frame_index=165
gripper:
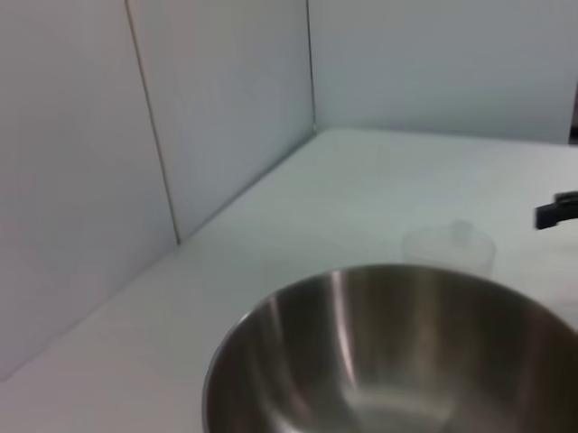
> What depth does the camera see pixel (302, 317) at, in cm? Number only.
38.0
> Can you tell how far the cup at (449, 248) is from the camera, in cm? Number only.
54.5
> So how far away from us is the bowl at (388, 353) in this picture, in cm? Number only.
39.8
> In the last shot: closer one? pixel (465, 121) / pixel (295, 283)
pixel (295, 283)
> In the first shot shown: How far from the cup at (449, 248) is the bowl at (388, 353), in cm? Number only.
18.4
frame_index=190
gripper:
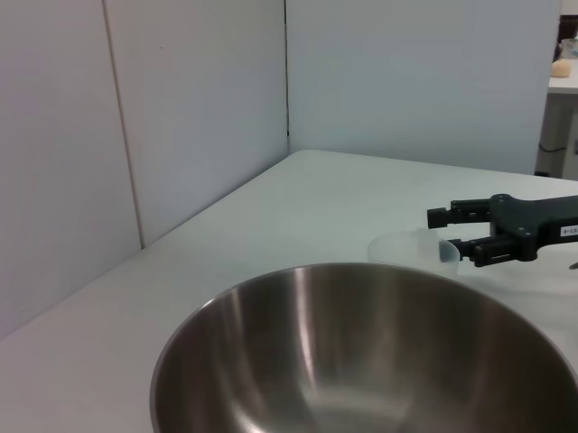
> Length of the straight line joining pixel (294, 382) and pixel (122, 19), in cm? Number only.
37.5
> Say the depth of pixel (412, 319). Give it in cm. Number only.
37.9
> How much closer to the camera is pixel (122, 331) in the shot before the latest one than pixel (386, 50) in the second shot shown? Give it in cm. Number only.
34.1
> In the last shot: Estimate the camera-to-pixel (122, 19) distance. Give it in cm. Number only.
53.1
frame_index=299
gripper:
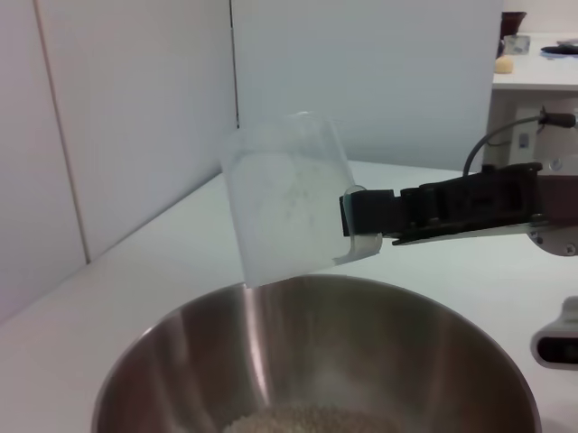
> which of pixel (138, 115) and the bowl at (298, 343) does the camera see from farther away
pixel (138, 115)
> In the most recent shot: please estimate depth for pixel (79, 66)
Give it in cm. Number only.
54.1
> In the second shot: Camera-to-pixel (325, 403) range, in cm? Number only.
38.1
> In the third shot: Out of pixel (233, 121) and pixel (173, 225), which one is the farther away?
pixel (233, 121)
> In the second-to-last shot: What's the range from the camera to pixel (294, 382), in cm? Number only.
38.7
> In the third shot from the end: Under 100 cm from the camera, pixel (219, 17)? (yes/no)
Yes.
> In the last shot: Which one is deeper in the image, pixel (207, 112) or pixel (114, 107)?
pixel (207, 112)
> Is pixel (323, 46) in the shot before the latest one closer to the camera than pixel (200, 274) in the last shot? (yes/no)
No.
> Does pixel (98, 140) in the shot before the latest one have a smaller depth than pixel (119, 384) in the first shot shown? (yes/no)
No.
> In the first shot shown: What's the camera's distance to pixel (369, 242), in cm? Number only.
56.8
